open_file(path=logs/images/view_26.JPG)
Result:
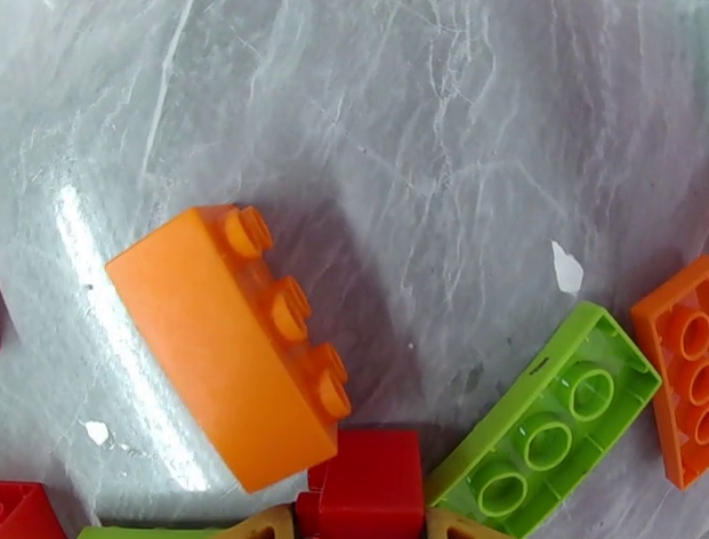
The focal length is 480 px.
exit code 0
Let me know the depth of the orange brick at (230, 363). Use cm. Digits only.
7.3
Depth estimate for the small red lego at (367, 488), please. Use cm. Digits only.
8.2
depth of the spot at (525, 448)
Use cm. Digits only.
10.0
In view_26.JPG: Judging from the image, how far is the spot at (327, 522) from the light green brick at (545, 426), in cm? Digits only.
5.5
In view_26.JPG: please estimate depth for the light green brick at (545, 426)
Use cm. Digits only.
9.9
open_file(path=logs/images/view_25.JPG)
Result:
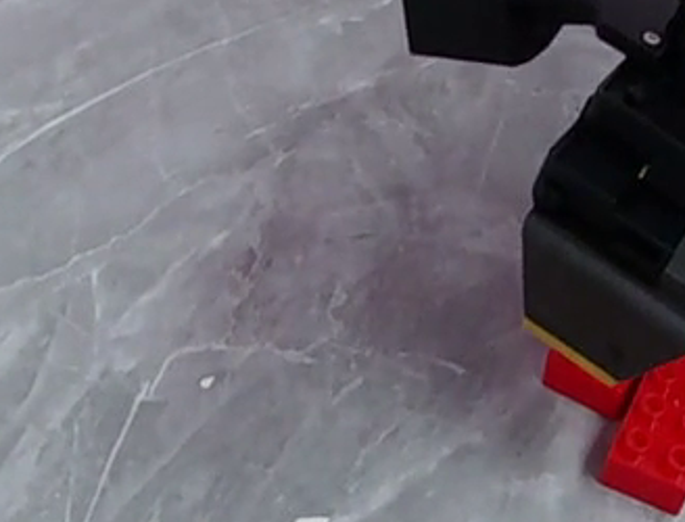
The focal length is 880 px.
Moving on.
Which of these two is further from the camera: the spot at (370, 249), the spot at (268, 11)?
spot at (268, 11)
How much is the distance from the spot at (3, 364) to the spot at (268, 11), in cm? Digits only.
27.9
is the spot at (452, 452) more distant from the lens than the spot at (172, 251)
no
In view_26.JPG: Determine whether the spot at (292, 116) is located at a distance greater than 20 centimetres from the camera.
no
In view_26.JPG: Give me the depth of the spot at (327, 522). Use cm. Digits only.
7.6
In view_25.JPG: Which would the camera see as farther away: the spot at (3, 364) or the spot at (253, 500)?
spot at (3, 364)
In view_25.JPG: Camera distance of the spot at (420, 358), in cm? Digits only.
33.8
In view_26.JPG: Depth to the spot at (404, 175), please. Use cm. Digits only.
10.3
